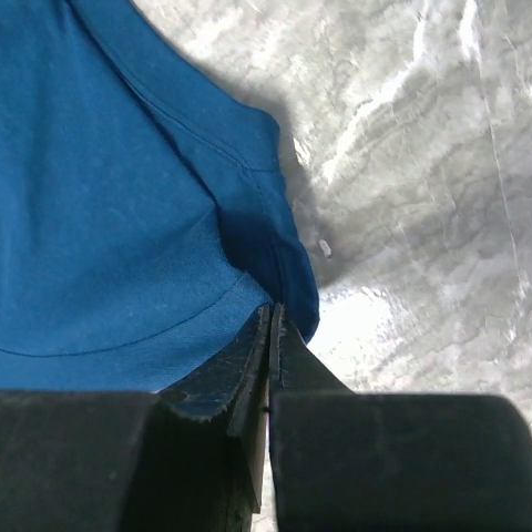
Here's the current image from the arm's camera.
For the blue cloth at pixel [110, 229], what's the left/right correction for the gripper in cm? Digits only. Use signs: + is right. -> -8.0
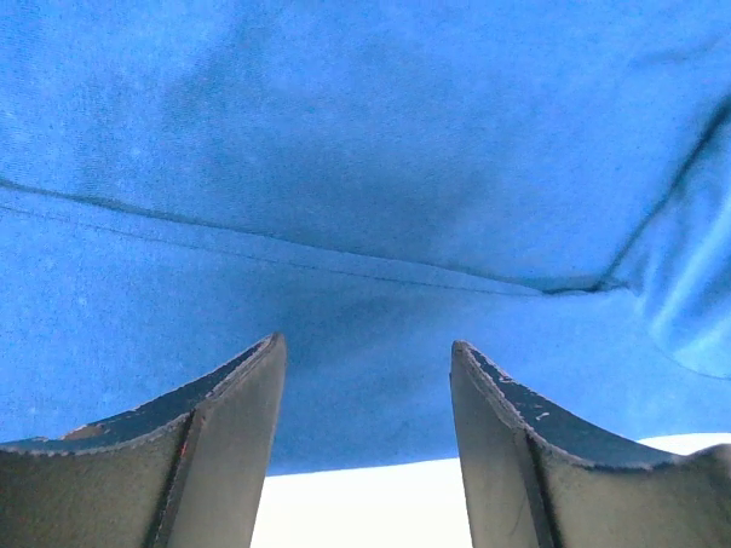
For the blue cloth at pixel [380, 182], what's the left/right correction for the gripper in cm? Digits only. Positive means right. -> 0.3
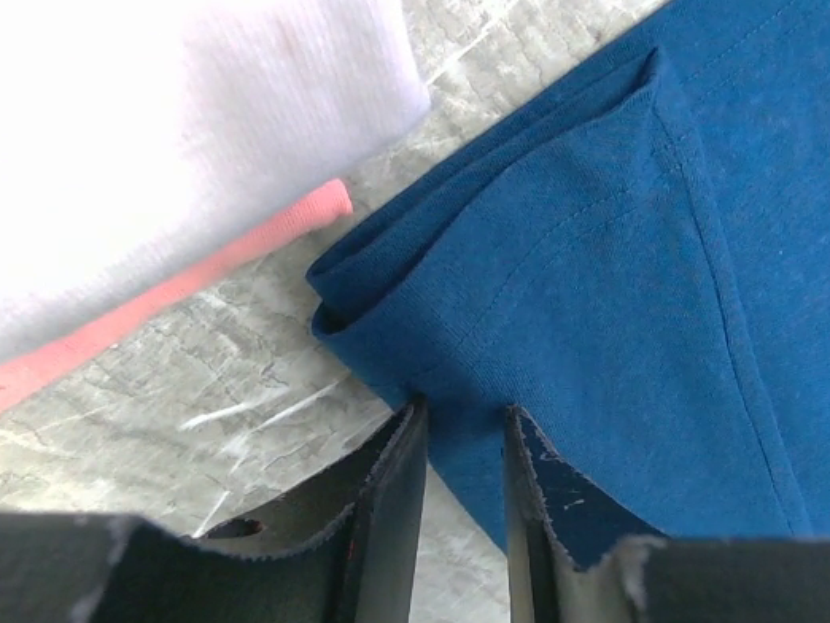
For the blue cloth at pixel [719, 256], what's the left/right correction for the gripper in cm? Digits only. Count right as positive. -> 6.9
